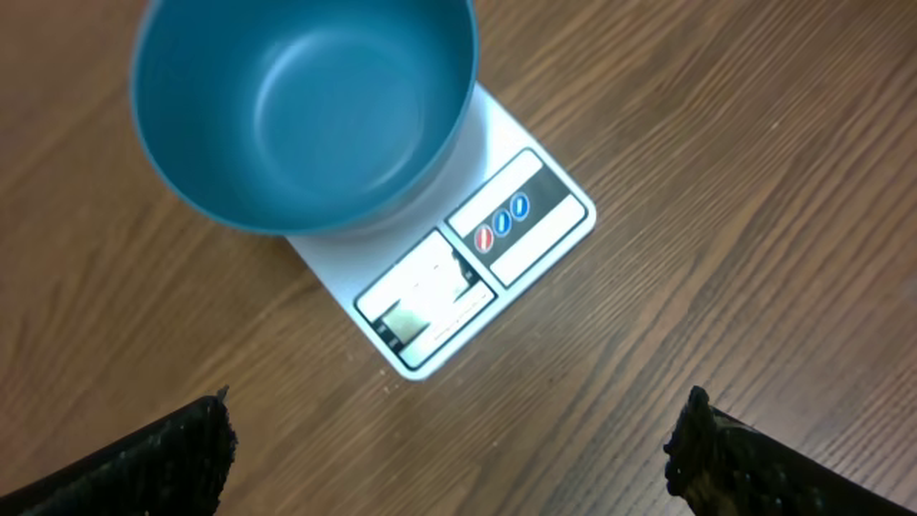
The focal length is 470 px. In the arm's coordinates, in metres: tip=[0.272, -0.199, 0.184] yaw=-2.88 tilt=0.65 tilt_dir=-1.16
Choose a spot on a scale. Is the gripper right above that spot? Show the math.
Scale: pixel (424, 273)
Going straight down, the gripper lands at: (494, 373)
Gap right in the picture ≈ -0.040 m
Gap up in the picture ≈ 0.058 m
Picture right, in the arm's axes = (cos(yaw), sin(yaw)) = (cos(-2.88), sin(-2.88)) = (-0.966, -0.259)
Picture up, in the arm's axes = (-sin(yaw), cos(yaw)) = (0.259, -0.966)
Move = gap right * picture right + gap up * picture up = -0.040 * (-0.966, -0.259) + 0.058 * (0.259, -0.966) = (0.054, -0.046) m
New position = tip + move = (0.272, -0.199) + (0.054, -0.046) = (0.326, -0.245) m
Length of the move = sqrt(0.054^2 + (-0.046)^2) = 0.071 m
Lined up (within 0.02 m)? 0.071 >= 0.02, so no
